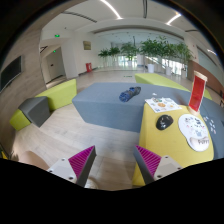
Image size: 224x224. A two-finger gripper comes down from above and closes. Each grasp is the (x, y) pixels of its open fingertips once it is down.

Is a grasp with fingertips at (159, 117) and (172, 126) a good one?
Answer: Yes

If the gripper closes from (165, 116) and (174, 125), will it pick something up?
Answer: Yes

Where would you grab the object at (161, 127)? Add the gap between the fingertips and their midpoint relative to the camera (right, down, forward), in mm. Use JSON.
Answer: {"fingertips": [[157, 117], [170, 129]], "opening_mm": 89, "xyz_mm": [224, 49, 328]}

